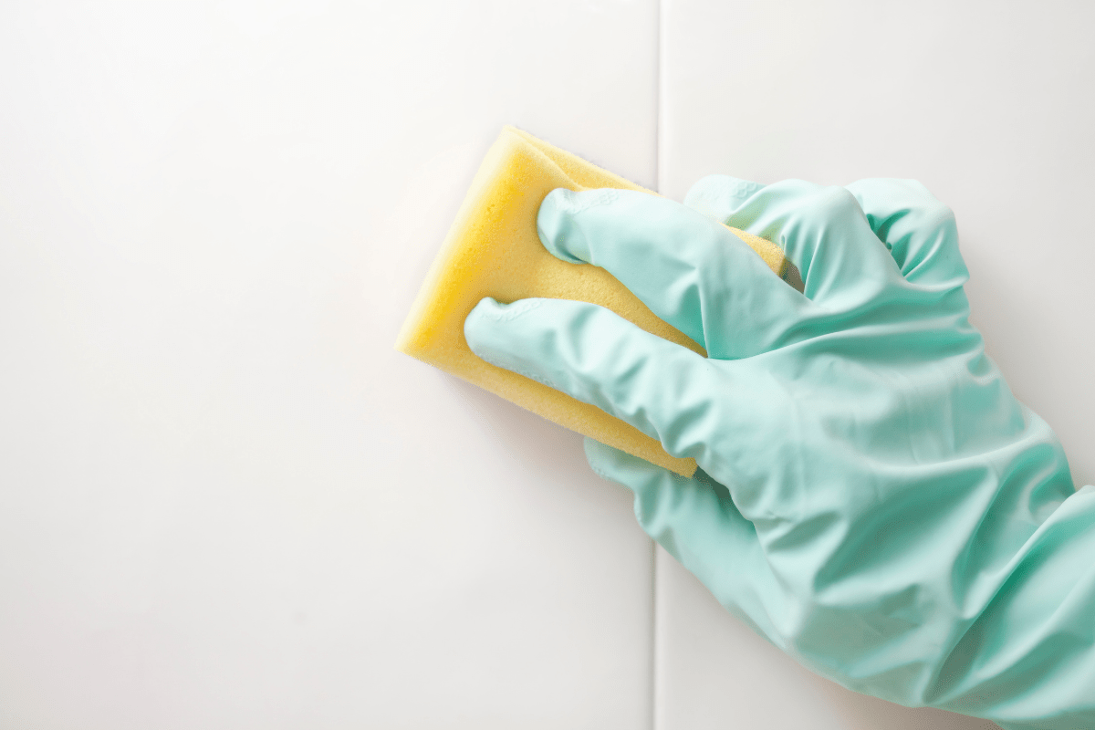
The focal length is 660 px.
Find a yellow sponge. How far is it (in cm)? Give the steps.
Position in the image: (530, 272)
Opposite edges: (474, 180), (684, 475)
Apparent size = sqrt((684 - 474)**2 + (475 - 180)**2) = 362 px
Physical size ~ 11.0 cm
Distance from the camera = focal length * physical size / apparent size = 660 * 11.0 / 362 = 20.1 cm
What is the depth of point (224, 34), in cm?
21.9
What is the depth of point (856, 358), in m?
0.208
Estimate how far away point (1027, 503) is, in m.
0.208
